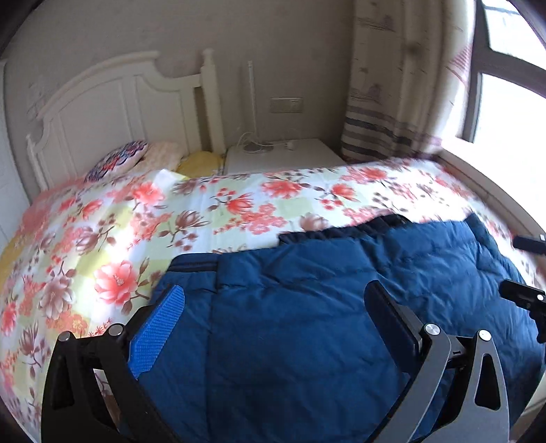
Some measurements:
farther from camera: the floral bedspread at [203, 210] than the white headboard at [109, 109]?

nope

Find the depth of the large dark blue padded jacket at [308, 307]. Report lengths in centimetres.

16.7

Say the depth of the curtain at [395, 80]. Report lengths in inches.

23.9

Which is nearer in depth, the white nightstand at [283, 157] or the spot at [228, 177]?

spot at [228, 177]

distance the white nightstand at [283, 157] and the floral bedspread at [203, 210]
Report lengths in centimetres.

61.9

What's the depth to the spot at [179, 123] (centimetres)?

91.8

